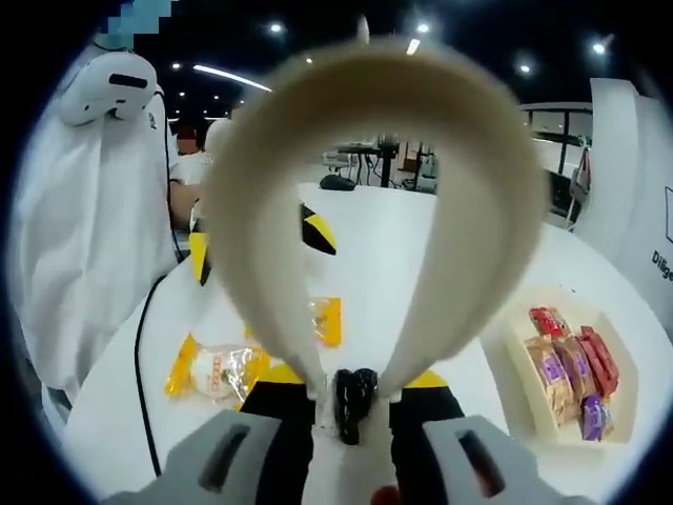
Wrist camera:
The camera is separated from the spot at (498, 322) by 179 mm.
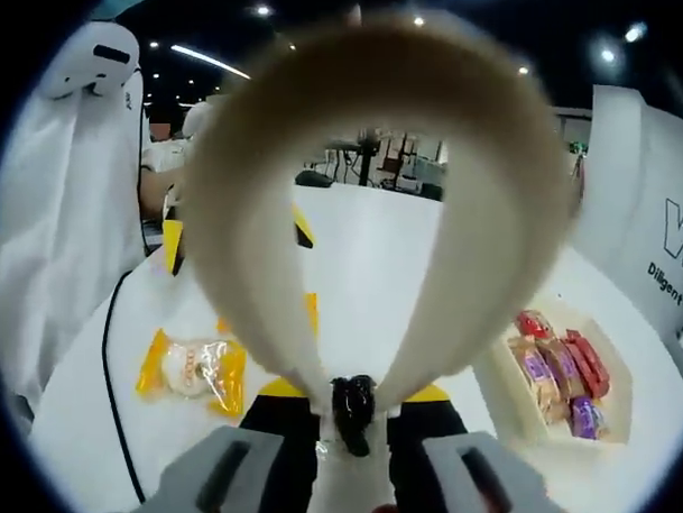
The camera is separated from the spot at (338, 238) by 318 mm.
